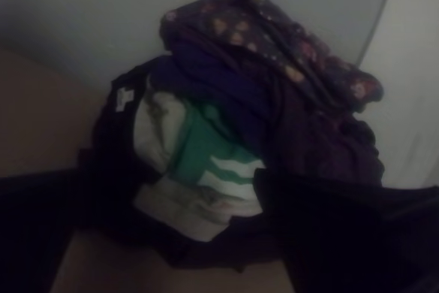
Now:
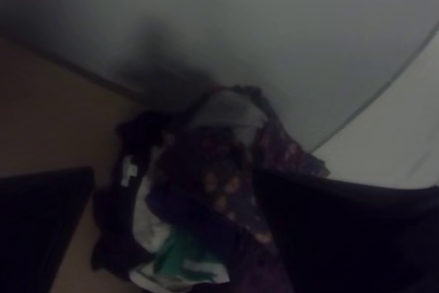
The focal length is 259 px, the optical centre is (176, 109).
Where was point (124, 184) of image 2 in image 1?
[119, 109]
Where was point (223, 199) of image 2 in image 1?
[237, 34]
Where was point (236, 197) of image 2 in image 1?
[250, 33]
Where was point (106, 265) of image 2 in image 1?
[96, 221]
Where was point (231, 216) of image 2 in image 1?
[252, 47]
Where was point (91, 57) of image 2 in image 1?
[73, 73]
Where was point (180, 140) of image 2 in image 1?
[181, 13]
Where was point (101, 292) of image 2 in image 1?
[90, 261]
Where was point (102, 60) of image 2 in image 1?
[83, 75]
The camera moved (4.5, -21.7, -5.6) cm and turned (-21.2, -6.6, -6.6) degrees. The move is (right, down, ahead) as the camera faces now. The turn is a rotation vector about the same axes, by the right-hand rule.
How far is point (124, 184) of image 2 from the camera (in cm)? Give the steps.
Same point in image 1: (119, 109)
Lens distortion: small
Corrected for the turn = (119, 109) rotated by (21.2, 6.6, 6.6) degrees = (153, 4)
Parallax in y = 4 - 184 = -180 px
Pixels from centre = 4 - 109 = -105 px
Depth = (focal length × move down - pixels from centre × move ahead) / parallax = (259 × (-21.7) - (-105) × (-5.6)) / (-180) = (-5620.3 - 588) / (-180) = -6208.3 / (-180) = 34.5 cm
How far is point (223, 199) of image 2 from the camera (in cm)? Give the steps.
Same point in image 1: (237, 34)
Lens distortion: too large to triangulate
Estimated depth ≈ 23.2 cm
